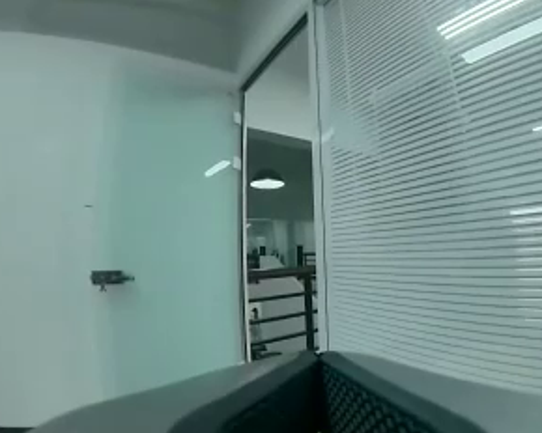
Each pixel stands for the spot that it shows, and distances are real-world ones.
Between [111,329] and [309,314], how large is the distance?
5.445ft

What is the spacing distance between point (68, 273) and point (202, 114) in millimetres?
1316

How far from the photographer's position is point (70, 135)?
1.539 metres

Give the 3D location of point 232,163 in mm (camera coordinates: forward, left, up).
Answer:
(1977, 273, 373)

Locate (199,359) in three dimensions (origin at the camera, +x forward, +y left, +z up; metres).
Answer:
(1.739, 0.484, -0.926)

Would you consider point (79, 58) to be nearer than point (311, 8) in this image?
No

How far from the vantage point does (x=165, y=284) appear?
5.588ft

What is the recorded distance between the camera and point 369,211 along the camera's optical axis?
918 millimetres

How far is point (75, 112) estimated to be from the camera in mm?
1556

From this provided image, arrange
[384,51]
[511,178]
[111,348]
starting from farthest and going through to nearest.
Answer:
1. [111,348]
2. [384,51]
3. [511,178]

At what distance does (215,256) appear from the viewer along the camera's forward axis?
1865 millimetres

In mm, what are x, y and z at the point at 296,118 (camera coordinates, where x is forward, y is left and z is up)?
(2498, -219, 903)

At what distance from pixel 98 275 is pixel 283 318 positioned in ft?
4.941

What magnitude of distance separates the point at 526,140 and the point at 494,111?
118 millimetres

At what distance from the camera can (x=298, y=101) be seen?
2534 mm

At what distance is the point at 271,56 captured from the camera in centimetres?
162.9

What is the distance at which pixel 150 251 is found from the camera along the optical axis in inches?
66.37

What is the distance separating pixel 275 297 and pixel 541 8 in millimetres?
2384

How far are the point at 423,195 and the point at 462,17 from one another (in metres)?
0.553

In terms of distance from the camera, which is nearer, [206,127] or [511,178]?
[511,178]

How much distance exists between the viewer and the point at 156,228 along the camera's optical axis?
1716mm

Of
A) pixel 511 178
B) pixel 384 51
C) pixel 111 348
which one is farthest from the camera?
pixel 111 348

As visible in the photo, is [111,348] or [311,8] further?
[111,348]
